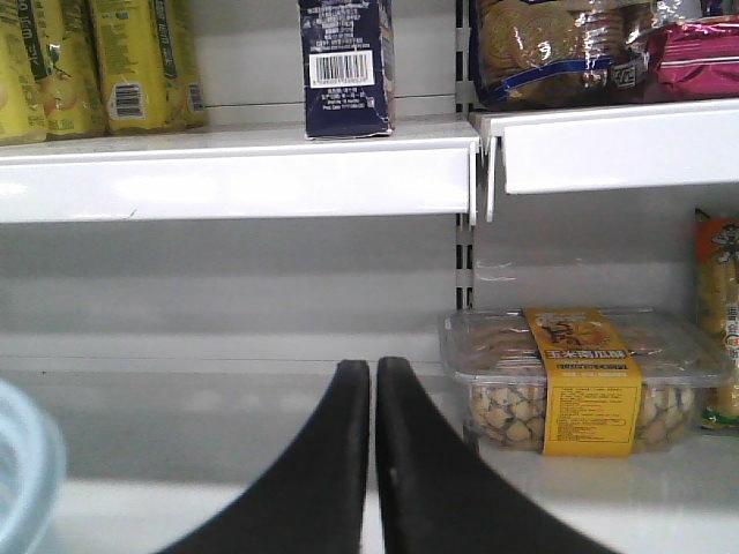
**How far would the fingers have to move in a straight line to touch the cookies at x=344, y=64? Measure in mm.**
195

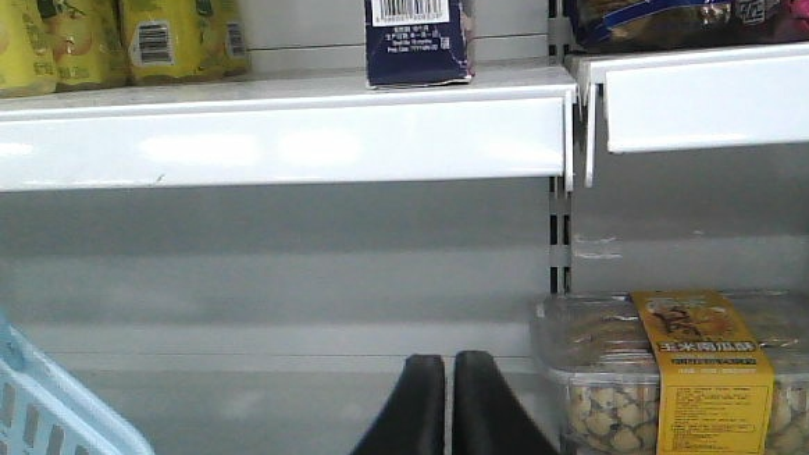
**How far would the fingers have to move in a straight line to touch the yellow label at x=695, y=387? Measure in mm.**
396

